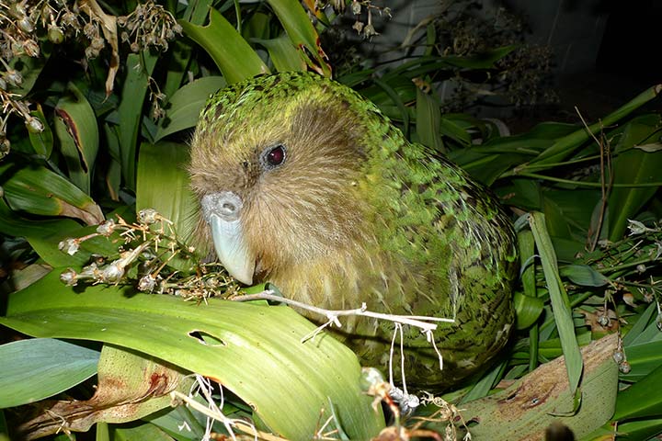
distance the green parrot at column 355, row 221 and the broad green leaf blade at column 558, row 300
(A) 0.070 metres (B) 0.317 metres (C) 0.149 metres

C

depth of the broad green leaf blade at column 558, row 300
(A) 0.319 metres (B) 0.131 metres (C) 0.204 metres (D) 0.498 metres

D

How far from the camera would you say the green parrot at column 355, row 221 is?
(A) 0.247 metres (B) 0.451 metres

B

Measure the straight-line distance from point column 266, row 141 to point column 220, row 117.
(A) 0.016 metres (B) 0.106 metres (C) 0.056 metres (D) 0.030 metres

D

